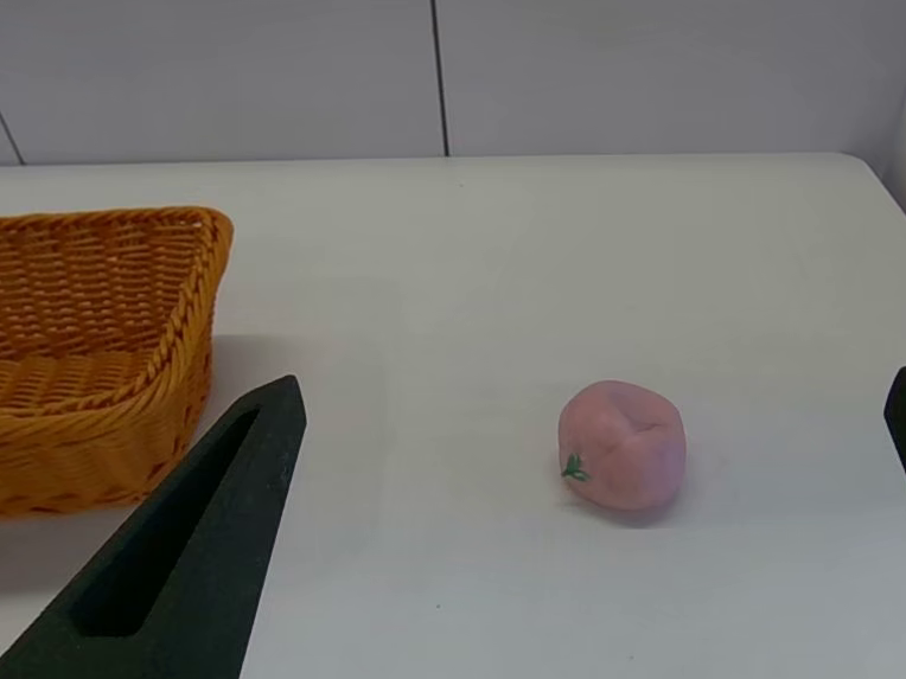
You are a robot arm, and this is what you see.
> Is the peach under 4 inches wide? Format: JSON
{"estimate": true}
> Horizontally speaking, does the peach need to move left or right to be in the middle of the image? Format: JSON
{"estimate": "left"}
